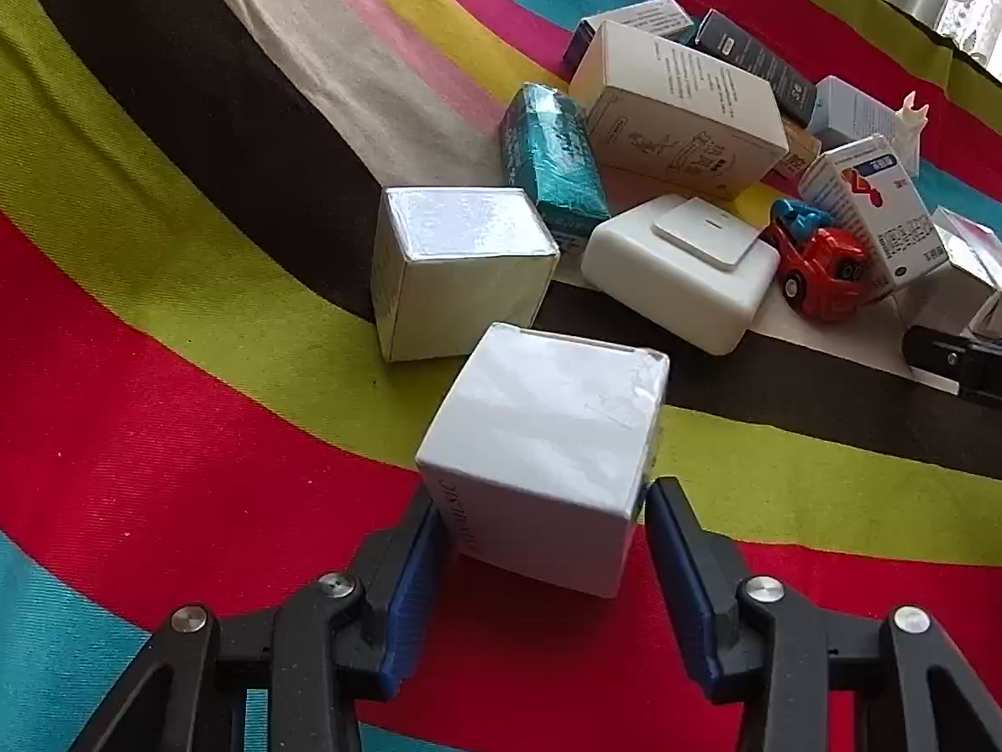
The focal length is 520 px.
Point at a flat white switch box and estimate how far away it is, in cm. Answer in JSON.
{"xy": [679, 268], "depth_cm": 16.3}
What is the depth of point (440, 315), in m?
0.135
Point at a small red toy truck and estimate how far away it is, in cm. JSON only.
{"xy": [821, 268], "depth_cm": 18.8}
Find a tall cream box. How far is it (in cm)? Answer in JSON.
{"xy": [679, 111], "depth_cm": 19.3}
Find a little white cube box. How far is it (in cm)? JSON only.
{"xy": [547, 444], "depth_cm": 9.2}
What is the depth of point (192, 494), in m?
0.100
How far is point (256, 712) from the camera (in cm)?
8.0
